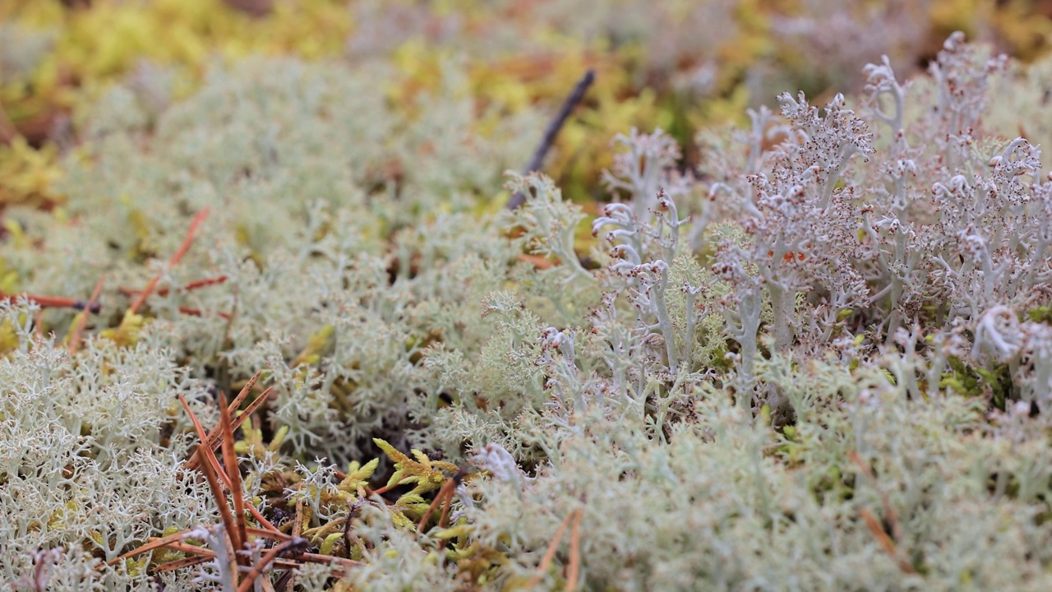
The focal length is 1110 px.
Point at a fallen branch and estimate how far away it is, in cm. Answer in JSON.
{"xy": [553, 131], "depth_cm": 31.5}
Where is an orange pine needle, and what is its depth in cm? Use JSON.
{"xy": [214, 482], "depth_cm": 19.9}
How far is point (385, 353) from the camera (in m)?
0.241
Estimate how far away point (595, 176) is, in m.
0.337
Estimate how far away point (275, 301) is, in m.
0.257
